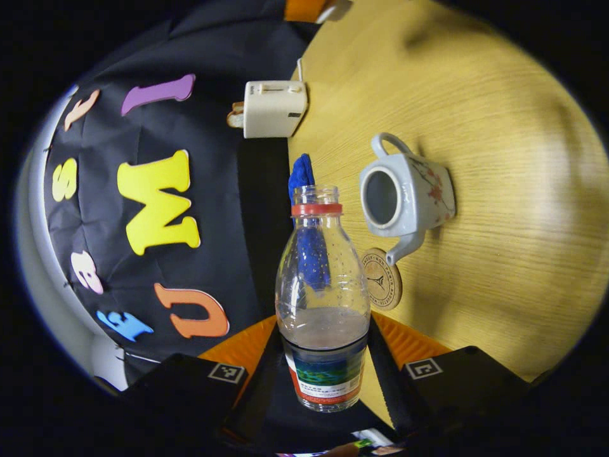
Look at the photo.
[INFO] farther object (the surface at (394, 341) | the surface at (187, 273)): surface at (187, 273)
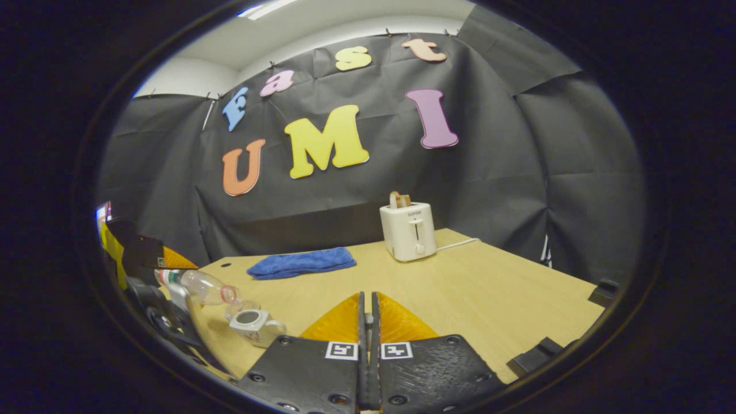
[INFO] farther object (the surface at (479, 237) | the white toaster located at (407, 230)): surface at (479, 237)
